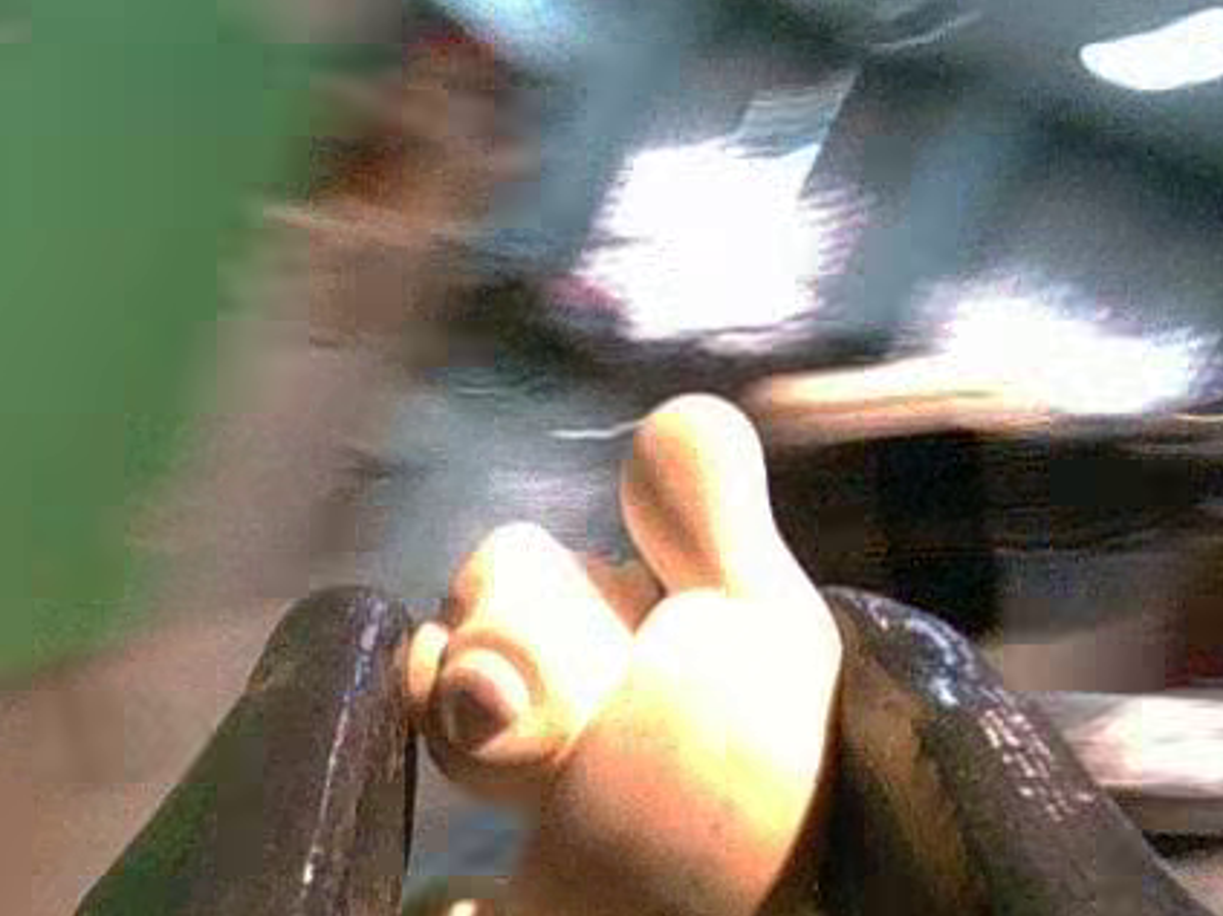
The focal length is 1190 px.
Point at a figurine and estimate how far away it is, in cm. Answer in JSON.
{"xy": [640, 703], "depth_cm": 8.6}
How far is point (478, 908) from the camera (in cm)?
9.7
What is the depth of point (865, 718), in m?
0.082
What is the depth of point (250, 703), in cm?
7.9
